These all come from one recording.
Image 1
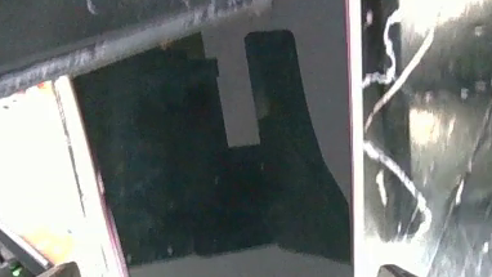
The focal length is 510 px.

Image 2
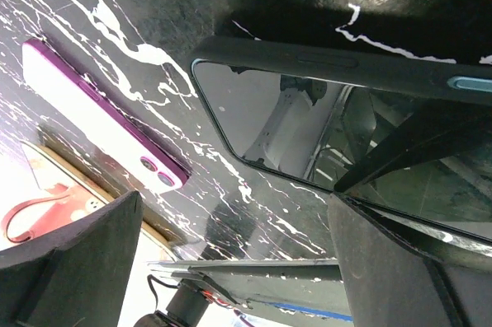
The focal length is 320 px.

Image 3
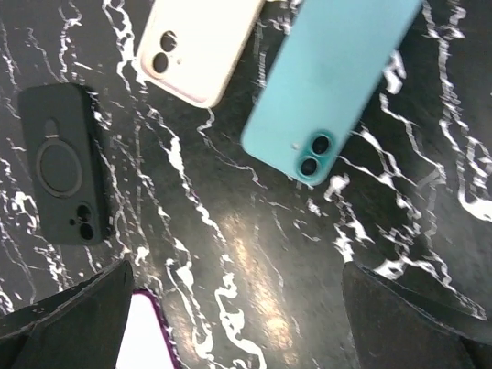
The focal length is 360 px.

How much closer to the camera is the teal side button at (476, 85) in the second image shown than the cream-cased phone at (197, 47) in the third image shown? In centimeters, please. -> 20 cm
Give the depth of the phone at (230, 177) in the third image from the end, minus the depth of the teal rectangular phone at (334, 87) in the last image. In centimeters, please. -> -11 cm
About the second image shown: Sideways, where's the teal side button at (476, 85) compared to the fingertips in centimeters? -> Right 6 cm
